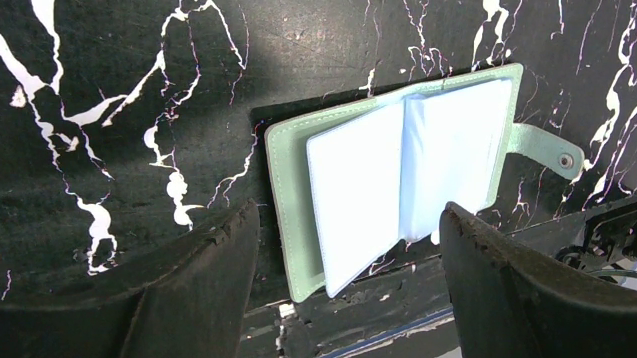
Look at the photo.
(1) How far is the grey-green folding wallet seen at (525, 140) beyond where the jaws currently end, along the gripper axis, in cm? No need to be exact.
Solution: 10 cm
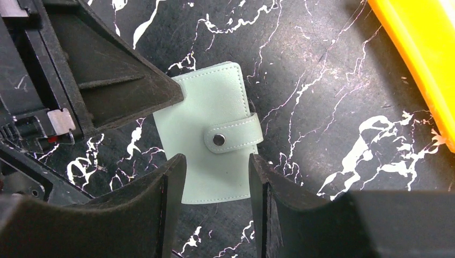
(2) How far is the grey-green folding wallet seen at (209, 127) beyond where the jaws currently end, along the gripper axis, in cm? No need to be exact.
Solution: 4 cm
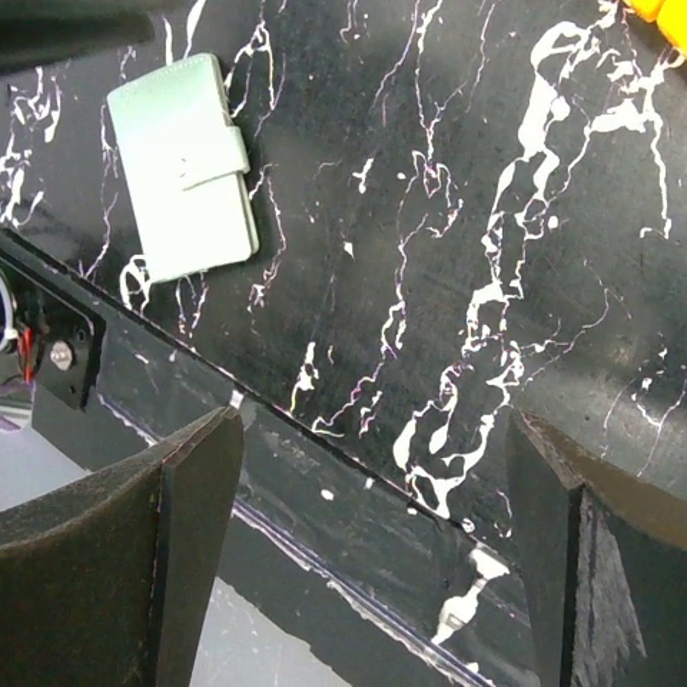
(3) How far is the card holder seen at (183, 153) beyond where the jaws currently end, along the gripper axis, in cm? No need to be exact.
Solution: 20 cm
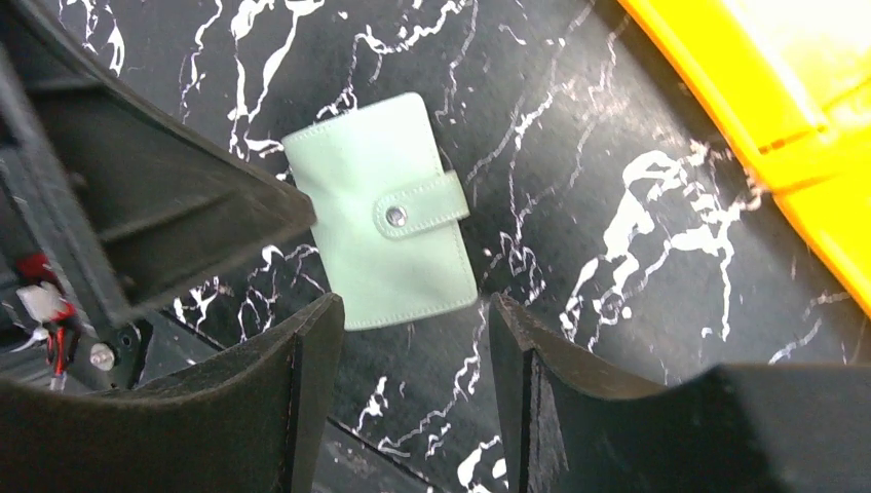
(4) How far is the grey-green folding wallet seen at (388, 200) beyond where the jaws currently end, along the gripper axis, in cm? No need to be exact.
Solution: 7 cm
